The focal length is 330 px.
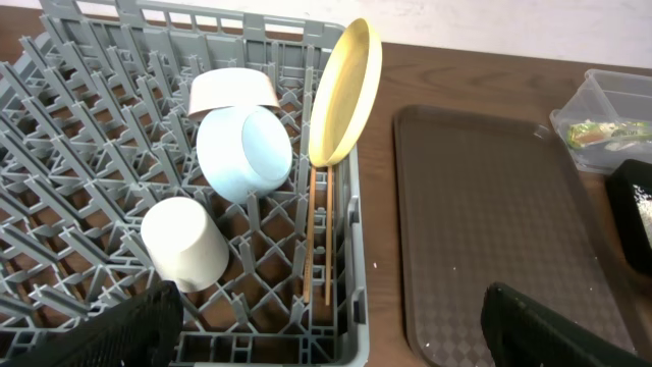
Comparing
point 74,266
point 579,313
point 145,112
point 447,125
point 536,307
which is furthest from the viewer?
point 447,125

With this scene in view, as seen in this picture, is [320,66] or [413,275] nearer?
[413,275]

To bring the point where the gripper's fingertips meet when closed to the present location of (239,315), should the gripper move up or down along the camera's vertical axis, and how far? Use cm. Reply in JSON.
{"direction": "down", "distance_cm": 9.9}

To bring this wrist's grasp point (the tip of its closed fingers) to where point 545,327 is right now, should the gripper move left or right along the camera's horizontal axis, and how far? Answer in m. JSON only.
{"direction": "right", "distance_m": 0.046}

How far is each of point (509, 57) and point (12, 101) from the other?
882 millimetres

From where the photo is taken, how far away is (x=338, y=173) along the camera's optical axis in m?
0.42

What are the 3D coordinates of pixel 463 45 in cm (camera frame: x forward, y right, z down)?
(69.3, 28.2, -29.2)

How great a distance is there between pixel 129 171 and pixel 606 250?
65.1cm

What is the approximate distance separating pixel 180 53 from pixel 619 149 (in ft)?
2.43

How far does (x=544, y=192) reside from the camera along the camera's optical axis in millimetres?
514

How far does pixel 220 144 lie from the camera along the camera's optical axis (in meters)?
0.34

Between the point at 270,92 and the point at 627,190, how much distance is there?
545 mm

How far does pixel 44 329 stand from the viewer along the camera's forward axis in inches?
12.80

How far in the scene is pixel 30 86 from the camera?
48.2cm

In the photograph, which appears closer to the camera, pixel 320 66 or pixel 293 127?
pixel 293 127

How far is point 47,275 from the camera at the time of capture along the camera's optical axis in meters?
0.36

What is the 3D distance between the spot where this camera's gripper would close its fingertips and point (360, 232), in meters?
0.23

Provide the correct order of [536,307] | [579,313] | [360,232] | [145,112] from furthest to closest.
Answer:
[145,112] > [579,313] > [360,232] > [536,307]

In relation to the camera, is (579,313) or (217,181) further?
(579,313)

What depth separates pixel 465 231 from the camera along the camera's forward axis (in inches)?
17.94

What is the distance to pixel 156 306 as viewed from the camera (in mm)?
86

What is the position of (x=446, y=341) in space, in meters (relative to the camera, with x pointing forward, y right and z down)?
(0.375, 0.134, 0.179)

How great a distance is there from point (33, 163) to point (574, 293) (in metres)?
0.70

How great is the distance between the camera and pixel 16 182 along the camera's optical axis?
396 millimetres

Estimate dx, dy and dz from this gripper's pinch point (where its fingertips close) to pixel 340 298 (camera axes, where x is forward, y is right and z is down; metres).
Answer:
(0.286, 0.014, 0.098)

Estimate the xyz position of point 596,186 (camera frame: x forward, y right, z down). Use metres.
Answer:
(0.535, 0.437, 0.003)

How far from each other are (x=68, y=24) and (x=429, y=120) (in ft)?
1.98
